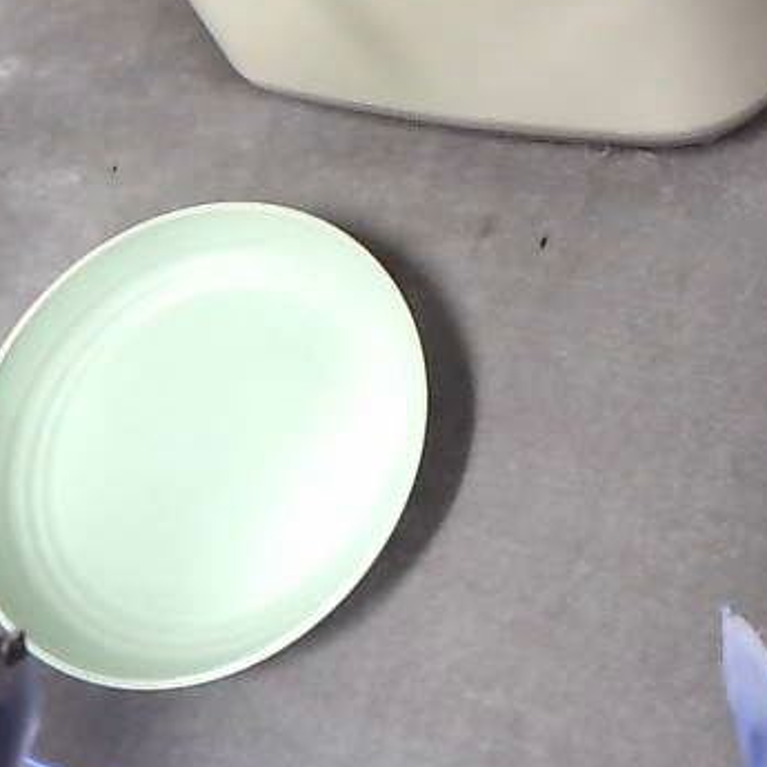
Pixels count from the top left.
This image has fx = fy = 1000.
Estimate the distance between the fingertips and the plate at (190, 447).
277 mm.
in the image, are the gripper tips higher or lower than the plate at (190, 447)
Lower.
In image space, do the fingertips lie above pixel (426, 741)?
Yes.
